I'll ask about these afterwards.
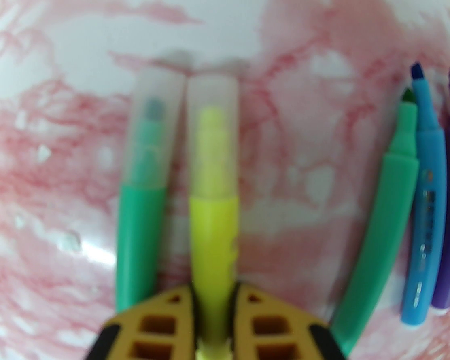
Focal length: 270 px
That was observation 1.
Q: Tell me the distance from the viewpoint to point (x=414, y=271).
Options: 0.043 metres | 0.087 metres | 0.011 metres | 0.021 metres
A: 0.087 metres
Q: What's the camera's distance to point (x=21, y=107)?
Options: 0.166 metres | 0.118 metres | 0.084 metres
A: 0.084 metres
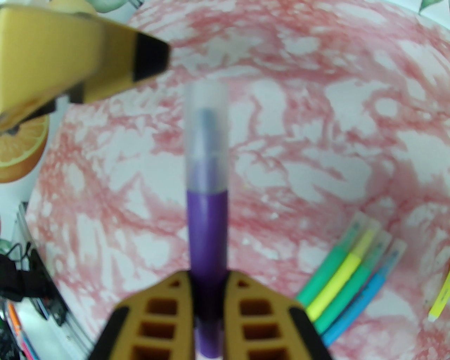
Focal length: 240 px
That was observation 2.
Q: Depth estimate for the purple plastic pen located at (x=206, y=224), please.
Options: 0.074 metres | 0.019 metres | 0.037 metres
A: 0.074 metres
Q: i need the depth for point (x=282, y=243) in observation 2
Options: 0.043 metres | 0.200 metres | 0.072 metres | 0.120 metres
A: 0.200 metres
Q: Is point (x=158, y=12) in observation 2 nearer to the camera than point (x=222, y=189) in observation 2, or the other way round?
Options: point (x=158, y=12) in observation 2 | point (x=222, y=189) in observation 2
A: point (x=222, y=189) in observation 2
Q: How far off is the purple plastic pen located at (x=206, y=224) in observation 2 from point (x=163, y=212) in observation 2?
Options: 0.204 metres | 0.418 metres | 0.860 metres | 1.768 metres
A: 0.204 metres
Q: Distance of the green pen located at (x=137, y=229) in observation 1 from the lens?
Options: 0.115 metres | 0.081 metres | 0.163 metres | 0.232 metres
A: 0.081 metres
